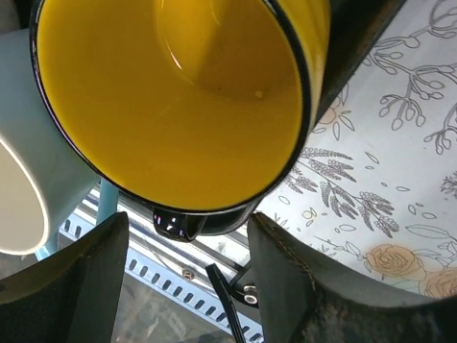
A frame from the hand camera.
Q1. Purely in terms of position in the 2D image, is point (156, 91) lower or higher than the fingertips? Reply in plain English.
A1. Point (156, 91) is higher in the 2D image.

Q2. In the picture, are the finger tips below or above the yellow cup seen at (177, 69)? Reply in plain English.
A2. In the picture, the finger tips are below the yellow cup seen at (177, 69).

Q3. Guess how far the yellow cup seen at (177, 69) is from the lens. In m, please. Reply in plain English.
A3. 0.184 metres or so.

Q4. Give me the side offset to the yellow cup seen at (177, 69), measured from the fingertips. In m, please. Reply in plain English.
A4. 0.006 metres to the left, roughly.

